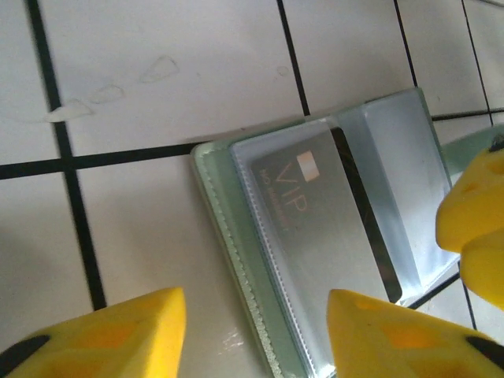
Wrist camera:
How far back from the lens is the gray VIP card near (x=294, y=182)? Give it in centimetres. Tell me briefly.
12.2 cm or so.
